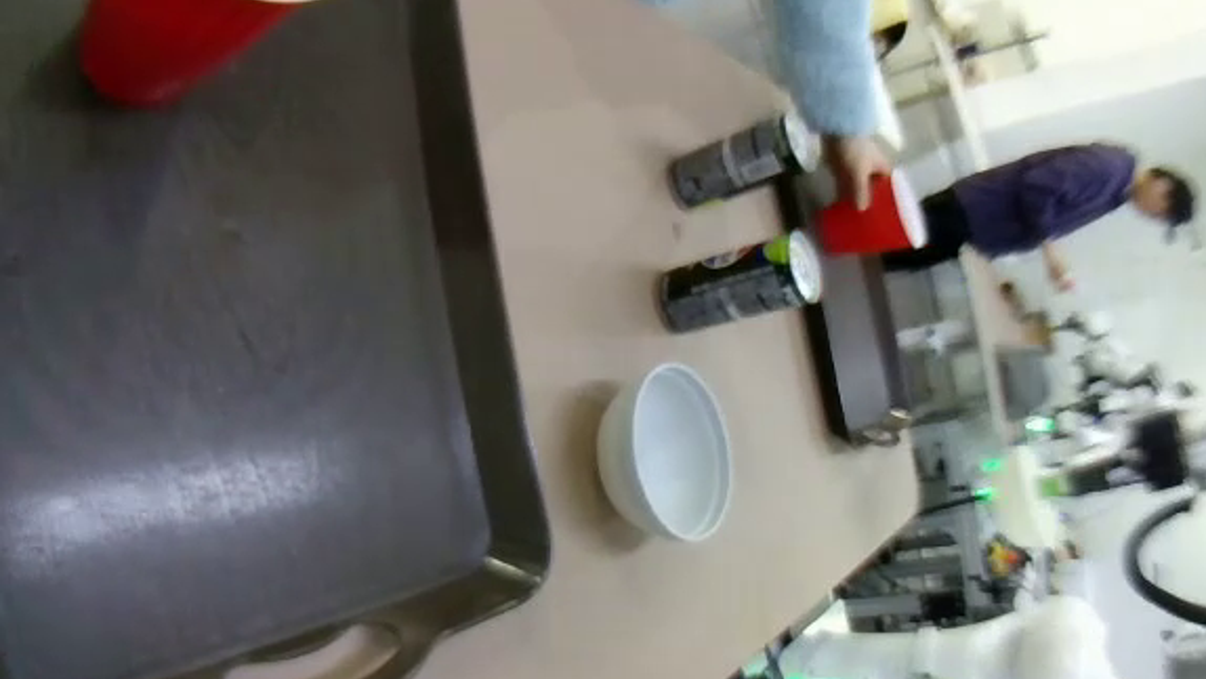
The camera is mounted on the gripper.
(1) Which way should the wrist camera pan, right or left, to push the tray near <267, 453> out of the image soonest?
Solution: right
(2) Which side of the image, left or right, is nearer to the tray near <267, 453>?
Solution: left
